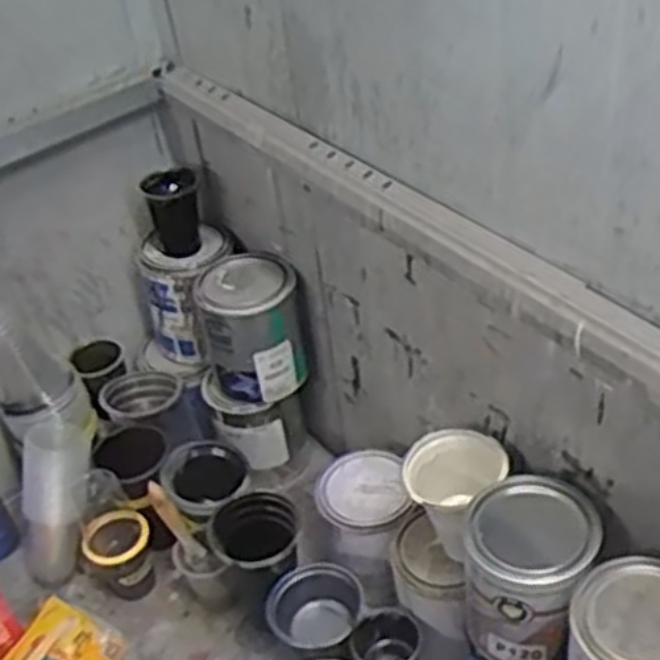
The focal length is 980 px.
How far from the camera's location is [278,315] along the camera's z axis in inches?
41.65

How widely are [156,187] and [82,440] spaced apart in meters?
0.30

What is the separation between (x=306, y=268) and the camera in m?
1.06

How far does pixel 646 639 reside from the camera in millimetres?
683

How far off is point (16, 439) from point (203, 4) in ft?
1.67

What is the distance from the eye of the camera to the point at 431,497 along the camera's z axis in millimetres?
902

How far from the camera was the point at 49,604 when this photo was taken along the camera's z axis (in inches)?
41.17

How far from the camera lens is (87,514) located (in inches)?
41.33

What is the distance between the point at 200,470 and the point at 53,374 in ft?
0.63

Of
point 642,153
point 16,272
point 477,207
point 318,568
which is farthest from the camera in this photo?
point 16,272

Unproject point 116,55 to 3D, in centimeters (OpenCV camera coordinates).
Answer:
(-23.2, -29.8, 109.6)

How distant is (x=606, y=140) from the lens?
0.62 meters

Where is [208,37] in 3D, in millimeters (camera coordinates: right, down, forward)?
(-118, -284, 979)

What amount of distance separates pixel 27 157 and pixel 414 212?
444mm

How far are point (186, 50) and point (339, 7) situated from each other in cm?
28.1

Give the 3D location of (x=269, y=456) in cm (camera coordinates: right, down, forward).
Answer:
(-7.2, 15.1, 116.6)

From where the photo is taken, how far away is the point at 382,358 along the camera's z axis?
101.8cm

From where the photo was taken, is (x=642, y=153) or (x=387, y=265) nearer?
(x=642, y=153)

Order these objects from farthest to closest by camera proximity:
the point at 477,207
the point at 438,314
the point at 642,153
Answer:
1. the point at 438,314
2. the point at 477,207
3. the point at 642,153

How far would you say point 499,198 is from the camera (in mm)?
729

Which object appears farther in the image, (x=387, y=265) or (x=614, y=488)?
(x=387, y=265)

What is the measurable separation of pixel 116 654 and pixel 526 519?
1.651 ft

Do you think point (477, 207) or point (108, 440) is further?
point (108, 440)
